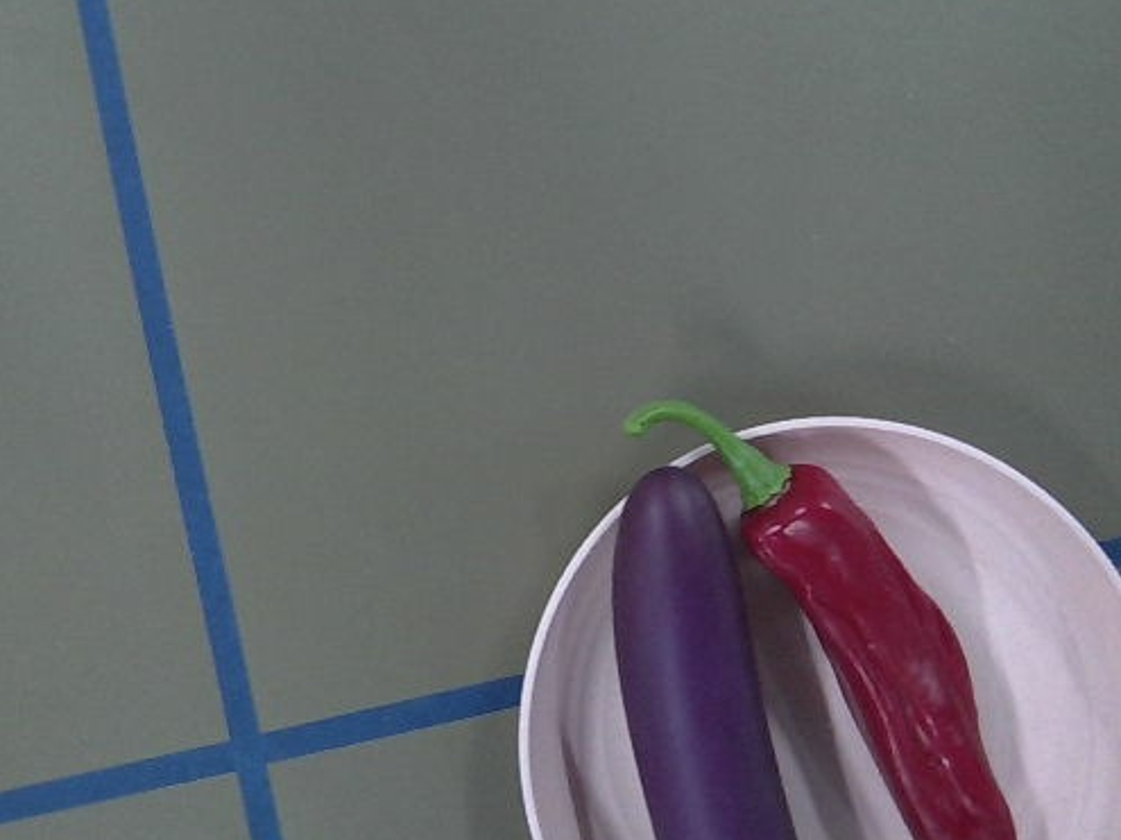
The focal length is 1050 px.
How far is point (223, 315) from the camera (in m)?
0.358
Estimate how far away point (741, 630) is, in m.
0.304
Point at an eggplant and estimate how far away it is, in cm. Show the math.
Location: (703, 752)
Edges: (627, 717), (760, 687)
Span in the image = √((760 - 627)² + (717 - 687)²) = 136 px
True span ≈ 3.9 cm
Depth = focal length · true span / span in the image = 1050 · 3.9 / 136 = 30.1 cm
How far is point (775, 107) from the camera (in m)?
0.365
